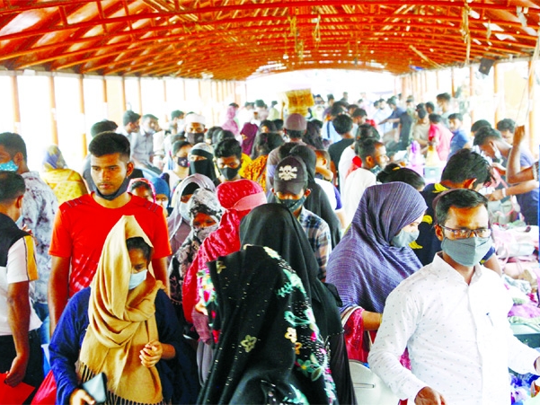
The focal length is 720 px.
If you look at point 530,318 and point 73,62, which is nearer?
point 530,318

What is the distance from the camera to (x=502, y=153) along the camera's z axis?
24.4 ft

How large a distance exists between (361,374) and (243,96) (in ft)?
111

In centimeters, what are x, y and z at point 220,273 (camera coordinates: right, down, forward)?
(-16, 22, 228)

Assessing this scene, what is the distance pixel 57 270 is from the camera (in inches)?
139

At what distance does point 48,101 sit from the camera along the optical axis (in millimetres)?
13482

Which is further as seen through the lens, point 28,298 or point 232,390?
point 28,298

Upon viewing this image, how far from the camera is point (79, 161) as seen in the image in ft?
48.7

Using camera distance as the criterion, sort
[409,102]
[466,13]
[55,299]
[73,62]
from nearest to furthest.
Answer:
[55,299] < [466,13] < [73,62] < [409,102]

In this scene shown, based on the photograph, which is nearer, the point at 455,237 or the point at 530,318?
the point at 455,237

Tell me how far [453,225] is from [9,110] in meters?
10.7

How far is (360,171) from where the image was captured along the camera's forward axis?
5951 mm

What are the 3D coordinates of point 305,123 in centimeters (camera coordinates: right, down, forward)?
(43, -98, 892)

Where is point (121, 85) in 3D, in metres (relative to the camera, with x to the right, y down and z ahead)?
(-3.59, -2.83, 17.56)

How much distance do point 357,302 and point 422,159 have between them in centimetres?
802

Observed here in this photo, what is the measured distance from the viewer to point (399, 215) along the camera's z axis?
324cm

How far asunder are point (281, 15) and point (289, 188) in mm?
11562

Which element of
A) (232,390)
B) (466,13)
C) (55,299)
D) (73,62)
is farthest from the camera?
(73,62)

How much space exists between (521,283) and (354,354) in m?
3.18

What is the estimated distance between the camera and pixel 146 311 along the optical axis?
302cm

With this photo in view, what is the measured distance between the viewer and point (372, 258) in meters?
3.24

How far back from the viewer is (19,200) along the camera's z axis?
3788mm

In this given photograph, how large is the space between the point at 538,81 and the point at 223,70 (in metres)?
15.7
